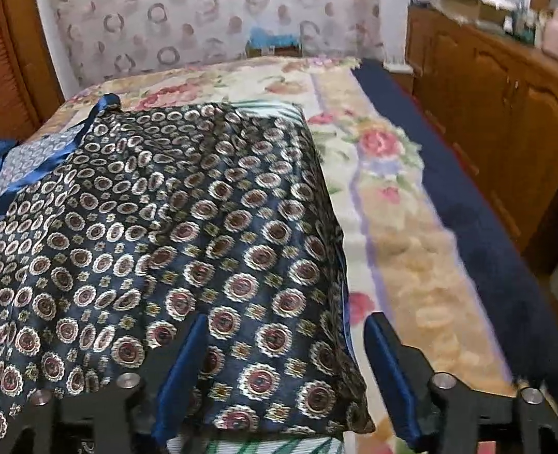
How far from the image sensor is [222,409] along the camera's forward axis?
12.7 cm

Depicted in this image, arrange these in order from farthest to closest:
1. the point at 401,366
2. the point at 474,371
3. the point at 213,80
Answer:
the point at 213,80 > the point at 474,371 > the point at 401,366

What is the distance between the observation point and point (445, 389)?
0.07 m

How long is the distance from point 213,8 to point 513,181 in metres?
1.85

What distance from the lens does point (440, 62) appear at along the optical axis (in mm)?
1381

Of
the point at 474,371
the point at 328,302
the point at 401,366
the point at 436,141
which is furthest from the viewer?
the point at 436,141

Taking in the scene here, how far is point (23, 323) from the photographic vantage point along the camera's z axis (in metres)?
0.15

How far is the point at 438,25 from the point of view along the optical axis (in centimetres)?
129.9

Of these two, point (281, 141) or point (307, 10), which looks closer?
point (281, 141)

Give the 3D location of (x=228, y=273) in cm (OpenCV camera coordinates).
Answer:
(-2.9, 2.6, 18.1)

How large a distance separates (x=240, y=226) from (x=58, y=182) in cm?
19.3

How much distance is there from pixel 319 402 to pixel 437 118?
1775 millimetres

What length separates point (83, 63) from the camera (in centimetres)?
173.0

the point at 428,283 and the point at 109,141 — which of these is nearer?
the point at 109,141

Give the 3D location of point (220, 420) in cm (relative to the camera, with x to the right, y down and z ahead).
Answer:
(-2.7, 8.6, 12.4)

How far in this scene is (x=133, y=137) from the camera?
0.29m

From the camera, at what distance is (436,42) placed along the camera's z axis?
1374 millimetres

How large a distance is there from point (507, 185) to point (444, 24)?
2.951 ft

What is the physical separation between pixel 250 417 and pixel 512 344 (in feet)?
1.35

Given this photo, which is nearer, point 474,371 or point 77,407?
point 77,407

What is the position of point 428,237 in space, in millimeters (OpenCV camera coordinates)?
(250, 16, 497)

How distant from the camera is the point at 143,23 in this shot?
1.61 m

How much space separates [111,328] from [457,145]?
162.4cm
